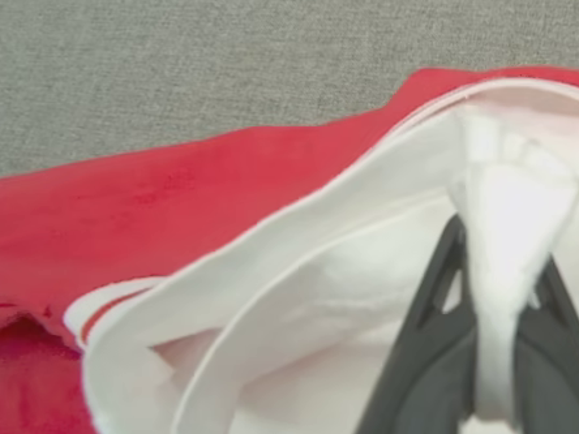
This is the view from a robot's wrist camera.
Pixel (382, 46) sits 0.232 m from the camera.
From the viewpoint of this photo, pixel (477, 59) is 0.213 m away.
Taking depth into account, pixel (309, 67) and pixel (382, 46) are 0.028 m apart.
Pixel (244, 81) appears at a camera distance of 0.250 m.
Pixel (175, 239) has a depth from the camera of 0.216 m.
